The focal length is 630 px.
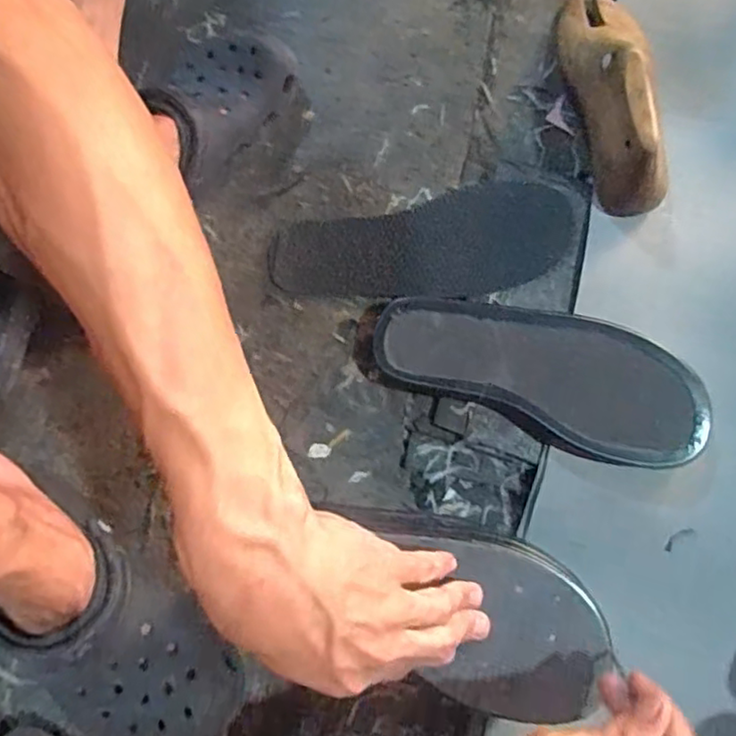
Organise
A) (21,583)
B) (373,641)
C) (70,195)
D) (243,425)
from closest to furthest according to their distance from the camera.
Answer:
(70,195), (243,425), (373,641), (21,583)

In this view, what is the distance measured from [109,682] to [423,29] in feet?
1.93

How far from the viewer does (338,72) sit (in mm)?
559

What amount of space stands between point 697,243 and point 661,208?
4.1 cm

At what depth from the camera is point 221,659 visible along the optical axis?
1.604ft

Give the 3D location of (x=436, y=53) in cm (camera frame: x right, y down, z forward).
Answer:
(6.5, -29.7, 55.8)

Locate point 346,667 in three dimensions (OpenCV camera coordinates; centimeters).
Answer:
(-0.9, 14.4, 33.3)

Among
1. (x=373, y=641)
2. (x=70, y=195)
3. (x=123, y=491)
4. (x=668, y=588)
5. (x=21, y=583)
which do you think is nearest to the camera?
(x=70, y=195)

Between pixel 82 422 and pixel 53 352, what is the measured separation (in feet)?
0.21

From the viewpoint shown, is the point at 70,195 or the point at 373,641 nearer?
the point at 70,195

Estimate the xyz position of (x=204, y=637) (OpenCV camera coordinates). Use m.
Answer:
(-0.116, 0.190, 0.493)

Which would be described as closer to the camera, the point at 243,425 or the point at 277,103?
the point at 243,425

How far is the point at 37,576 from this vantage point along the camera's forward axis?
43.5 cm

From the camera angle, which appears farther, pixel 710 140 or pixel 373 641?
pixel 710 140

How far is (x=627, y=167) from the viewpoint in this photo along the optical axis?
461 millimetres

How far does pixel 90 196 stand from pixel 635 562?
0.44 m

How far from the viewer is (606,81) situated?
0.47 meters

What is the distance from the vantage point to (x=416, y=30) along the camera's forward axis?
0.56m

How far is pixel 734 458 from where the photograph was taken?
1.573 ft

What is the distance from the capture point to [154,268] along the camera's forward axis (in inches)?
10.78

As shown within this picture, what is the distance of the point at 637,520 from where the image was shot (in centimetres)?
48.3

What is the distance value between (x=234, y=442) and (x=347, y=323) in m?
0.25

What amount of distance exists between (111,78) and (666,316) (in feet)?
1.39
